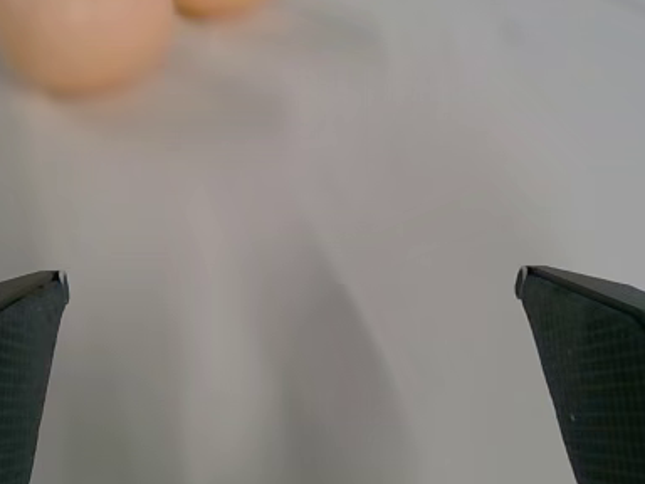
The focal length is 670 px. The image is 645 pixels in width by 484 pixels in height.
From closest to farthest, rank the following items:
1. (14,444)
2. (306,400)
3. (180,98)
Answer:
(14,444), (306,400), (180,98)

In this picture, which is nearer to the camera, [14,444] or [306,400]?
[14,444]

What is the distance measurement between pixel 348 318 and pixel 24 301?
8.0cm

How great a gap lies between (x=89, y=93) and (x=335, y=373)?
0.115m

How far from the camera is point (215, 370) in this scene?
13.4 centimetres

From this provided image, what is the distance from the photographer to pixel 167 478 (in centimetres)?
11.6

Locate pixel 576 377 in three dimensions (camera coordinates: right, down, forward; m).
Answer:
(0.033, 0.018, 0.090)

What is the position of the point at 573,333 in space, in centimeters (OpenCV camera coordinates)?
(3.3, 1.2, 9.1)

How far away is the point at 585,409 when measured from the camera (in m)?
0.087

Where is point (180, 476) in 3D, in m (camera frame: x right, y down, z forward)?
(-0.026, 0.042, 0.117)

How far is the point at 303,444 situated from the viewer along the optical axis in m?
0.126

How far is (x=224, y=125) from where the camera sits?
19.3 centimetres

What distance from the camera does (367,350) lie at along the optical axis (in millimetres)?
144

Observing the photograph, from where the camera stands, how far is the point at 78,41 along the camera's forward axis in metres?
0.161

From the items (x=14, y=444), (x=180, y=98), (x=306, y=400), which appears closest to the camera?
(x=14, y=444)

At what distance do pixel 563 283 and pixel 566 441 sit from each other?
22 millimetres

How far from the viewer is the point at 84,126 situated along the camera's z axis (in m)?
0.182

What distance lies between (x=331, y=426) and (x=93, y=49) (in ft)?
0.358

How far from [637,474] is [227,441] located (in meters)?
0.073

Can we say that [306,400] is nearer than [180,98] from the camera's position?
Yes

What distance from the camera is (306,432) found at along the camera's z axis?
0.420ft
